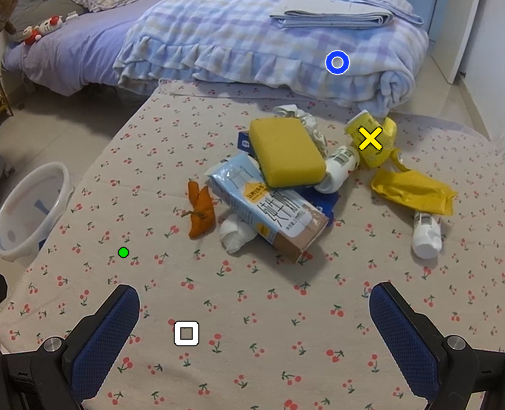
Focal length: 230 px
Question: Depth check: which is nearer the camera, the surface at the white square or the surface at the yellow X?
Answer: The surface at the white square.

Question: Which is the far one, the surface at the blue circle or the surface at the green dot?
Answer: The surface at the blue circle.

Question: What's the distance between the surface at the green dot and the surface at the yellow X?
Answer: Approximately 0.337 metres.

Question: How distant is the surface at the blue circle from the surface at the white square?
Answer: Approximately 0.454 metres.

